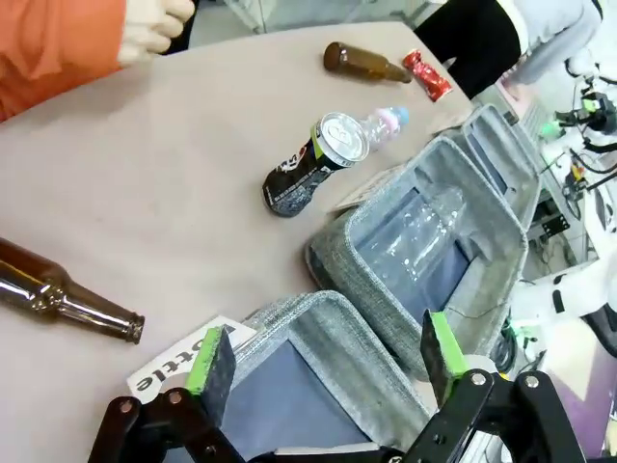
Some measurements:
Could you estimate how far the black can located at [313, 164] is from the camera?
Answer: 325 mm
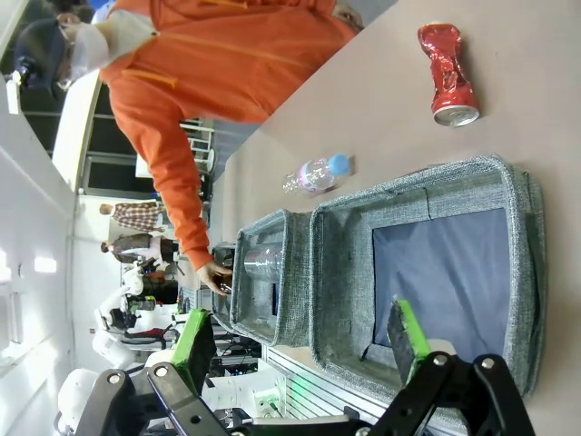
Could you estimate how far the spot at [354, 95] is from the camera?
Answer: 516 mm
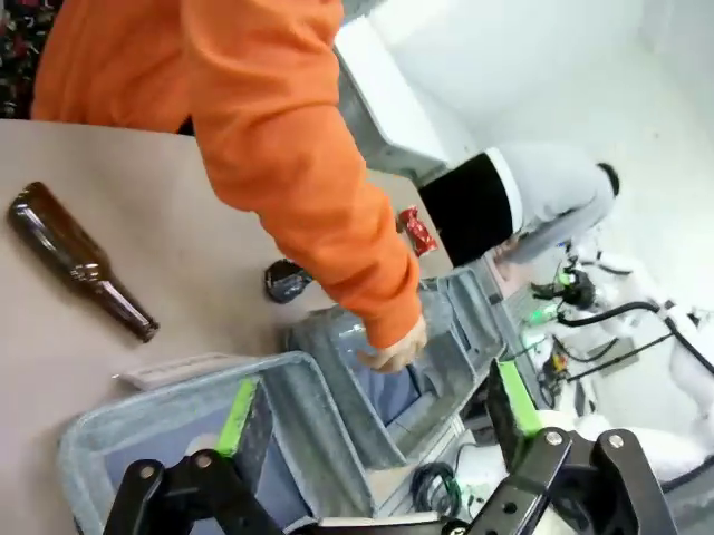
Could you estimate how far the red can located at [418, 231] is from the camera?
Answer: 958 mm
